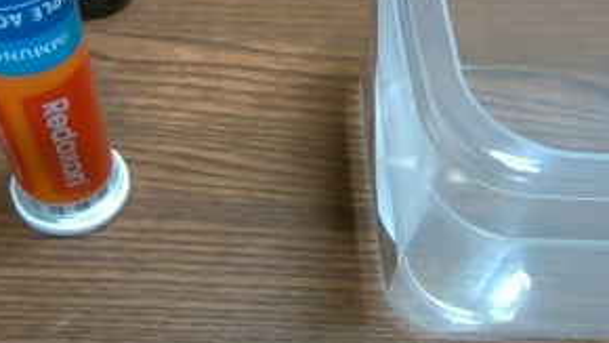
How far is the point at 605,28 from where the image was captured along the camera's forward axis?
29.4 centimetres

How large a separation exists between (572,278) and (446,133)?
7.0 cm

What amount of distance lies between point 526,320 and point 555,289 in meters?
0.02

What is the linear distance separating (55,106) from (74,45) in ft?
0.05

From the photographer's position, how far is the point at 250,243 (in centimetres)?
21.5

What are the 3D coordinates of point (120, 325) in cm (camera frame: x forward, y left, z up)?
(19.6, 5.2, -4.4)

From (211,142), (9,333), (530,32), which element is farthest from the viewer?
(530,32)

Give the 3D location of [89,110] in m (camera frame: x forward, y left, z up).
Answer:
(0.183, 0.055, 0.015)

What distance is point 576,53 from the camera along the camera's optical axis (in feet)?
0.92

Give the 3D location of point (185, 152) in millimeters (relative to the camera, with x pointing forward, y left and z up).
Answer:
(233, 39, 6)

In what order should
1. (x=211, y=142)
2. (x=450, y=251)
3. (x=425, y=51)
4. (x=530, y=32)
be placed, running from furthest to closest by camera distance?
1. (x=530, y=32)
2. (x=211, y=142)
3. (x=450, y=251)
4. (x=425, y=51)

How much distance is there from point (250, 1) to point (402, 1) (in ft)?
0.49

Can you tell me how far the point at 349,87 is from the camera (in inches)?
10.13

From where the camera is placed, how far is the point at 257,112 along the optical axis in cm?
24.6

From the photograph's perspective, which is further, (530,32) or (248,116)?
(530,32)

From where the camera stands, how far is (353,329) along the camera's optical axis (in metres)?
0.20

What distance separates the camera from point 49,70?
16.2 cm

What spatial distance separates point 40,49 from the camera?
15.7cm

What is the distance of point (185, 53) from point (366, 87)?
0.07m

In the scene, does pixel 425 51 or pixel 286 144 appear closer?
pixel 425 51

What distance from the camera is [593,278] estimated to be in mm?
166

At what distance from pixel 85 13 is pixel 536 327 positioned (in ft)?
0.63

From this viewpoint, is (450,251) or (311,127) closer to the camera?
(450,251)
